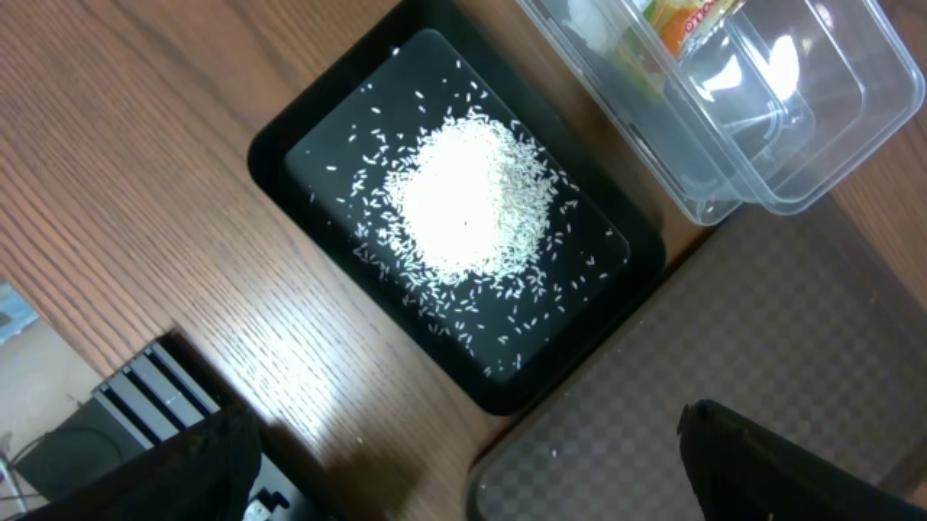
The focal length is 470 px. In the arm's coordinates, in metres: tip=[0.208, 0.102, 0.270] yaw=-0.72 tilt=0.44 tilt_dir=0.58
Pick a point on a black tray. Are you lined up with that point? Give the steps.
Black tray: at (445, 57)
Spot straight below the gripper: (421, 290)
Error right in the picture ≈ 0.015 m
Error up in the picture ≈ 0.183 m
Picture right, in the arm's axes = (cos(yaw), sin(yaw)) = (cos(-0.72), sin(-0.72)) = (0.752, -0.659)
Picture up, in the arm's axes = (-sin(yaw), cos(yaw)) = (0.659, 0.752)
Move = error right × picture right + error up × picture up = 0.015 × (0.752, -0.659) + 0.183 × (0.659, 0.752) = (0.132, 0.128) m
Goal = tip + move = (0.208, 0.102) + (0.132, 0.128) = (0.340, 0.230) m
Distance to move = √(0.132² + 0.128²) = 0.184 m
Lined up (within 0.02 m)? 0.184 ≥ 0.02, so no
